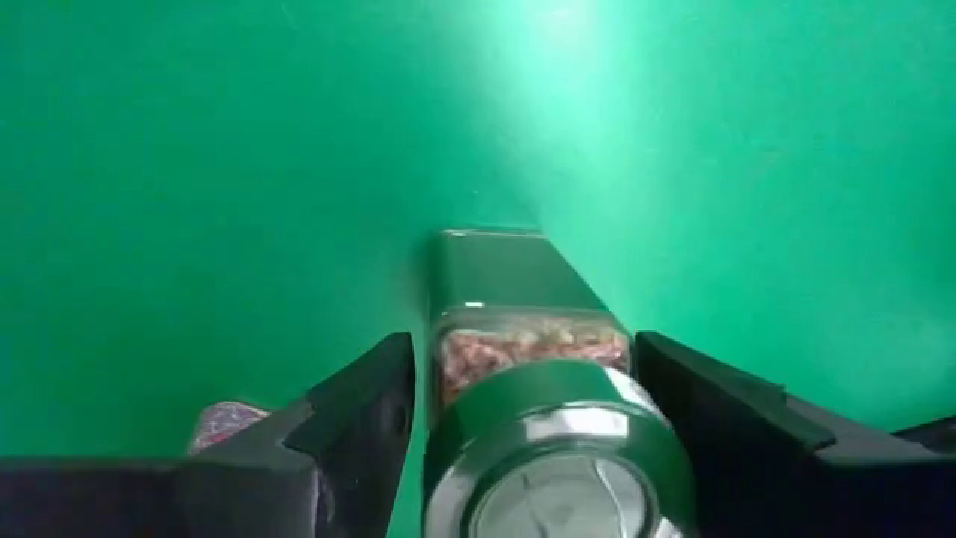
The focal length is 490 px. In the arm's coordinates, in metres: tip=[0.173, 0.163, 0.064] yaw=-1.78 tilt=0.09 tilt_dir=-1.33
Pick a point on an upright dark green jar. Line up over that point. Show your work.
Upright dark green jar: at (526, 320)
Going straight down, the gripper lands at: (533, 354)
Gap right in the picture: about -0.003 m
Gap up in the picture: about 0.013 m
Picture right, in the arm's axes = (cos(yaw), sin(yaw)) = (cos(-1.78), sin(-1.78)) = (-0.208, -0.978)
Picture up, in the arm's axes = (-sin(yaw), cos(yaw)) = (0.978, -0.208)
Move = gap right * picture right + gap up * picture up = -0.003 * (-0.208, -0.978) + 0.013 * (0.978, -0.208) = (0.013, 0.000) m
New position = tip + move = (0.173, 0.163) + (0.013, 0.000) = (0.186, 0.163) m
Length of the move = sqrt(0.013^2 + 0.000^2) = 0.013 m
Lined up before moving (within 0.02 m)? 0.013 < 0.02, so yes
